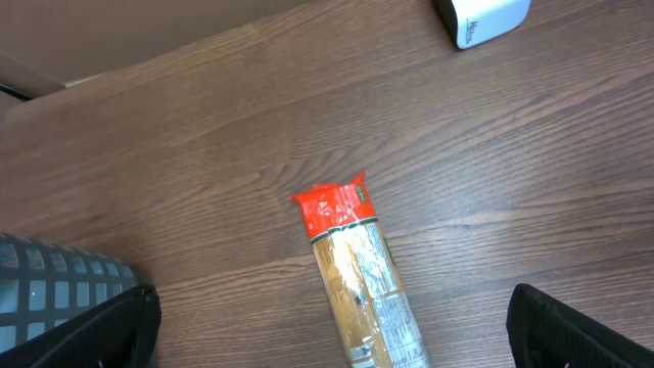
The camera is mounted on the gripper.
Taking depth into account, pixel [451, 280] and pixel [584, 133] are 8.9 inches apart.
Seen from the camera, pixel [311, 189] lies at a depth of 16.8 inches.
Of pixel [285, 74] and pixel [451, 280], the more distant from the viewpoint is pixel [285, 74].
